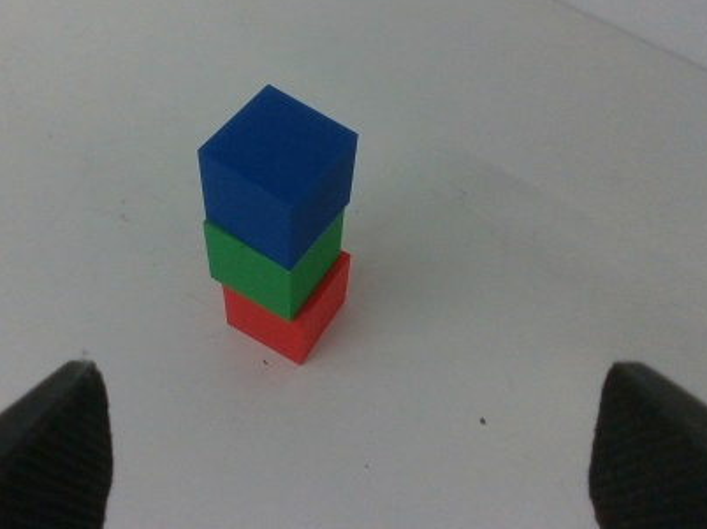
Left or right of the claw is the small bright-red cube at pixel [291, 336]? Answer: left
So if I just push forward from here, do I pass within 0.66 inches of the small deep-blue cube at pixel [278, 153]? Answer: no
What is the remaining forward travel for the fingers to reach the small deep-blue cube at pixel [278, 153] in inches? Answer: 8.8
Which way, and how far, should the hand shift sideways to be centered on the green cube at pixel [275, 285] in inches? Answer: left 0.9
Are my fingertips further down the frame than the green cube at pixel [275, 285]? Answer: yes
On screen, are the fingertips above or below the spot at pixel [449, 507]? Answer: above
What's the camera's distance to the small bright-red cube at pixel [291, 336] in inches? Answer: 16.7
